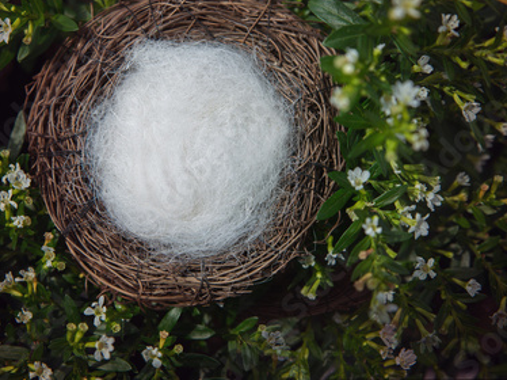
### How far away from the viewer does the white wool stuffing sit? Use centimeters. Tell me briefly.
Roughly 26.5cm.

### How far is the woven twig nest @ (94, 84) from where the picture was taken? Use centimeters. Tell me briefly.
Around 27.2cm.

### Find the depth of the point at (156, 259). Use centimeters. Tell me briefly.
Roughly 27.2cm.

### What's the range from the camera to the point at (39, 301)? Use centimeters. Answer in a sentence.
The depth is 27.4cm.

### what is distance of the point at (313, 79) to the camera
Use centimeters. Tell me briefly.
About 26.9cm from the camera.

